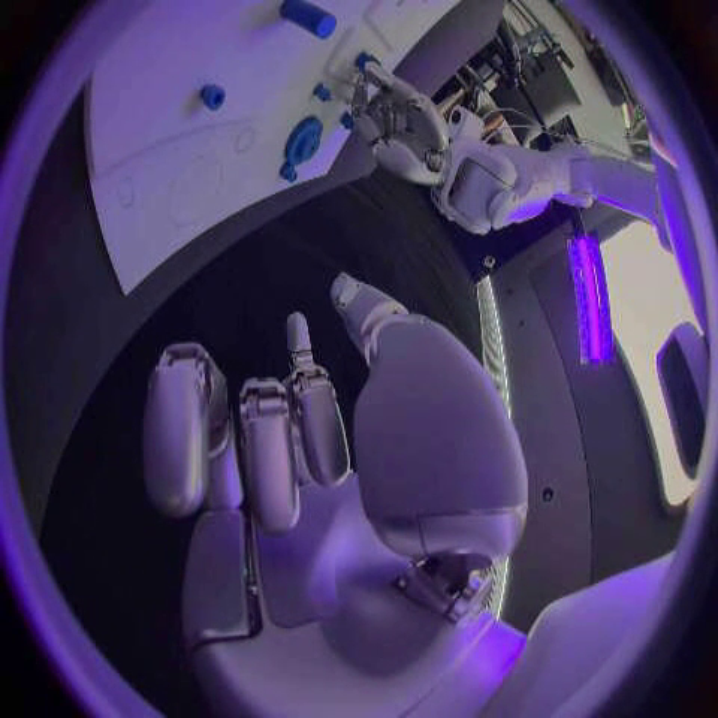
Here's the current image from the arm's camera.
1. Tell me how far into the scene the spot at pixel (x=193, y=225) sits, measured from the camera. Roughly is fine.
0.15 meters
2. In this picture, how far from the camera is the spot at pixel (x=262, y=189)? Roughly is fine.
0.22 meters
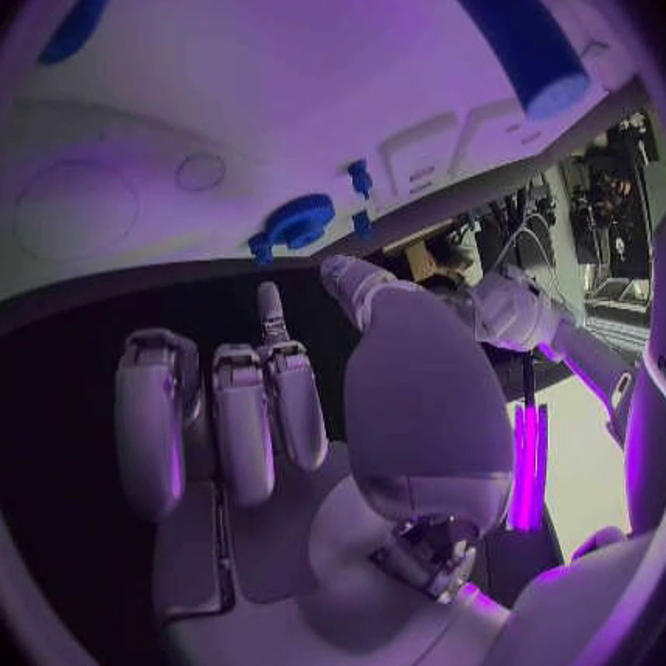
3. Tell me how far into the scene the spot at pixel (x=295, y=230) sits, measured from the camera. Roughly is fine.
0.17 meters
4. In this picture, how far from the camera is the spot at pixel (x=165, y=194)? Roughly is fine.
0.08 meters
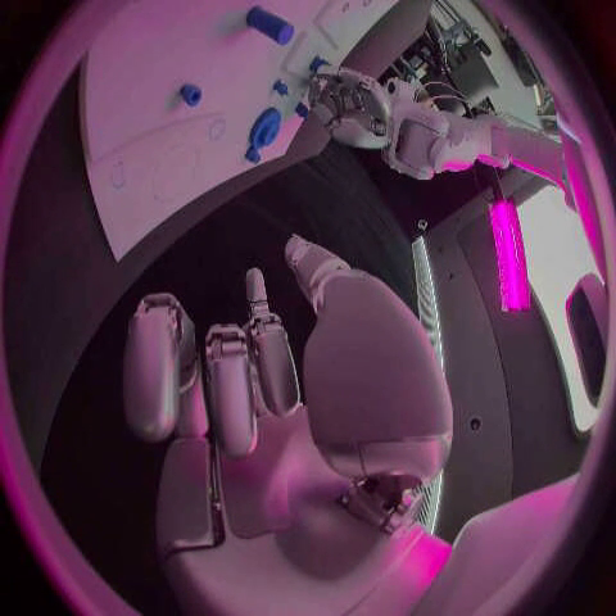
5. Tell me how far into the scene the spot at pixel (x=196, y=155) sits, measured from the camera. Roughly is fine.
0.15 meters
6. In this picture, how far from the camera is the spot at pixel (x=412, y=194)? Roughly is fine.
2.03 meters
